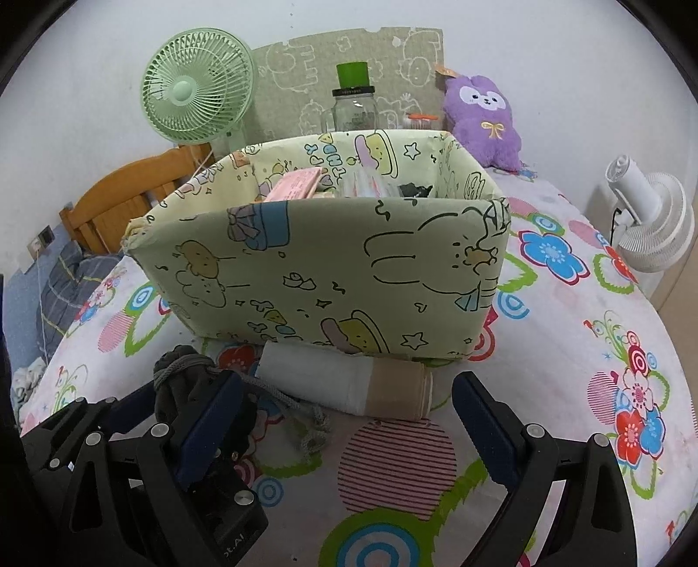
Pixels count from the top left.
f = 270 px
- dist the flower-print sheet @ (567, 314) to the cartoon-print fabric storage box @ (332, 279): 7.1 inches
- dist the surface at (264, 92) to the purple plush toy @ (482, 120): 17.8 inches
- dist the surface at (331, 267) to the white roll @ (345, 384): 2.5 inches
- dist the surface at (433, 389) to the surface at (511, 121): 19.4 inches
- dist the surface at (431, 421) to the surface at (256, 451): 3.7 inches
